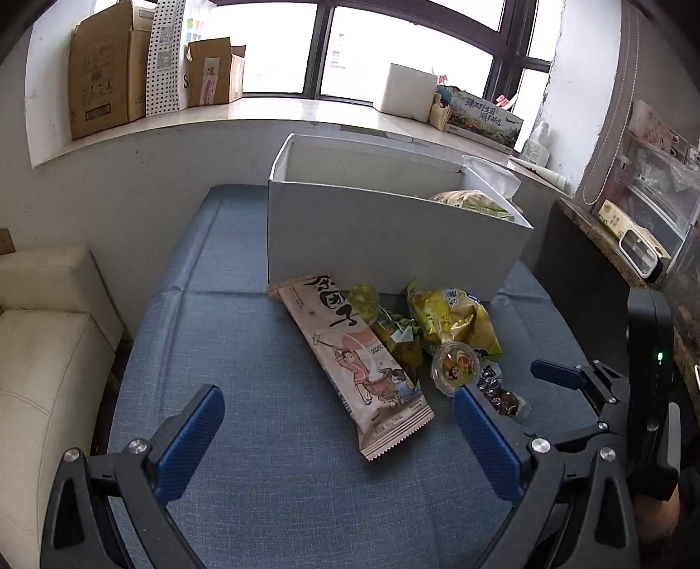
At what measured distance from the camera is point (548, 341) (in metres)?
0.310

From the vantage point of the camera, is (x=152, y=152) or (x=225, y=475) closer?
(x=225, y=475)

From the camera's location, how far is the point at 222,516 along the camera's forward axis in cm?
12.3

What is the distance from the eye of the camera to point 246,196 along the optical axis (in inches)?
17.56

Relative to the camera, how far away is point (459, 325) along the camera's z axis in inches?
9.21

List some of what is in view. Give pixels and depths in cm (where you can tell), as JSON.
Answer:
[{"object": "cream sofa", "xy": [34, 337]}, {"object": "dark counter", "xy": [612, 246]}, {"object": "white open box", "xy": [391, 232], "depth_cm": 26.0}, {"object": "yellow bag", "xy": [450, 318], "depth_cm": 23.8}, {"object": "round clear jelly cup", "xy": [454, 368]}, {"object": "long beige packet", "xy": [350, 359], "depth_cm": 21.7}]

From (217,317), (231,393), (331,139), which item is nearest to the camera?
(231,393)

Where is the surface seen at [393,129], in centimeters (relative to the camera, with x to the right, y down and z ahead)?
(9.2, -32.4, 51.1)

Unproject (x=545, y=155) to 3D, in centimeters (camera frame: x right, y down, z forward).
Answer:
(62.4, -42.6, 65.8)

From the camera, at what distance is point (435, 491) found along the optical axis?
0.162m

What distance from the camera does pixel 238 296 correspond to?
27.3 centimetres

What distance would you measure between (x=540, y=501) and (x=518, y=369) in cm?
27.2

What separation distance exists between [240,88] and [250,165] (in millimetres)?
523

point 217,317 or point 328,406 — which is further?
point 217,317

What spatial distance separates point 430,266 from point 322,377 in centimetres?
16.2

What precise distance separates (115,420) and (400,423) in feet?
0.780

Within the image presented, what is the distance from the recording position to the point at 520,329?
315 mm

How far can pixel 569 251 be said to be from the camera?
0.735 metres
